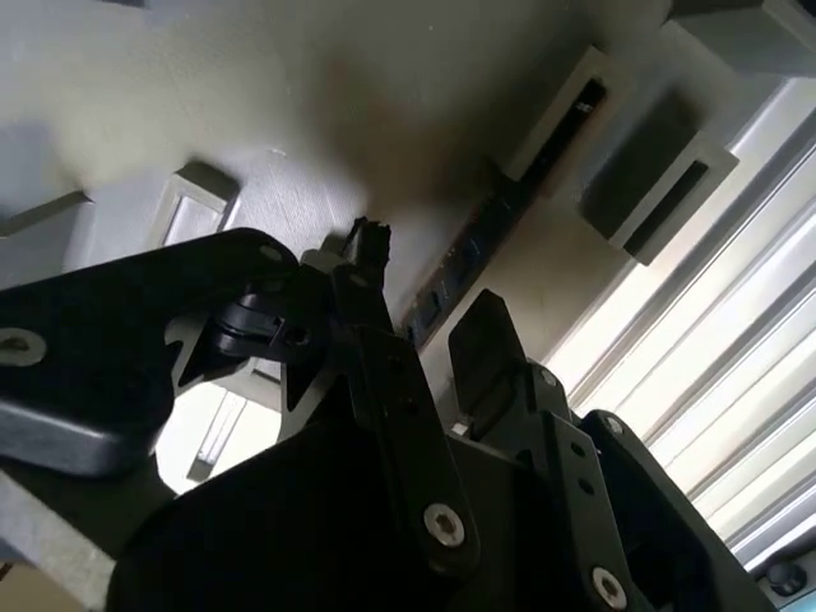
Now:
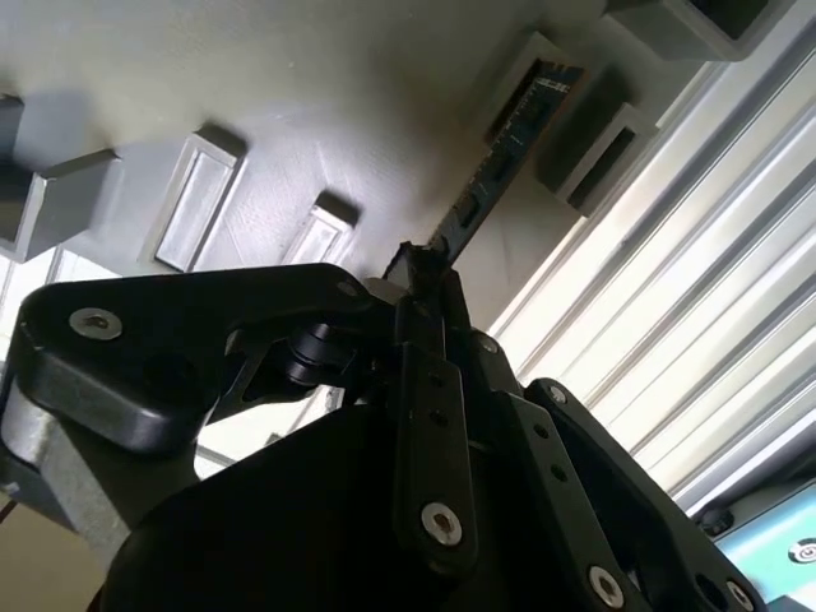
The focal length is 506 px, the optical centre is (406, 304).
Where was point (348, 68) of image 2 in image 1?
[357, 91]
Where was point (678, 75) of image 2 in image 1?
[755, 91]
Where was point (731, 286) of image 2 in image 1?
[802, 329]
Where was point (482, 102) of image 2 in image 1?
[518, 128]
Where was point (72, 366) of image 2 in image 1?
on the gripper
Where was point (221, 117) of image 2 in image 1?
[207, 154]
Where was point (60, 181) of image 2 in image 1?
[13, 238]
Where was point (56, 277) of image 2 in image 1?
hidden
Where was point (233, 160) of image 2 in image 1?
[223, 203]
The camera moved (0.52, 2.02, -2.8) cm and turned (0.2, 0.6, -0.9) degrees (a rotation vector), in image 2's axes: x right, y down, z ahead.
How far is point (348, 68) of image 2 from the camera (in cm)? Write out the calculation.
In image 1: (357, 91)
Lens distortion: small
Without the rotation = (357, 91) rotated by (-0.2, -0.6, 0.9) degrees = (355, 92)
Disparity in y = 92 - 68 = 24 px
Pixels from centre = 92 - 304 = -212 px
Depth = (focal length × move down - pixels from centre × move ahead) / disparity = (506 × 2.02 - (-212) × (-2.8)) / 24 = (1022.12 - 593.6) / 24 = 428.52 / 24 = 17.9 cm
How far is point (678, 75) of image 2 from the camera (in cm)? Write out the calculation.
In image 1: (755, 91)
Lens distortion: small
Without the rotation = (755, 91) rotated by (-0.2, -0.6, 0.9) degrees = (750, 100)
Disparity in x = 750 - 678 = 72 px
Pixels from centre = 750 - 406 = 344 px
Depth = (focal length × move right - pixels from centre × move ahead) / disparity = (506 × 0.52 - 344 × (-2.8)) / 72 = (263.12 - (-963.2)) / 72 = 1226.32 / 72 = 17.0 cm
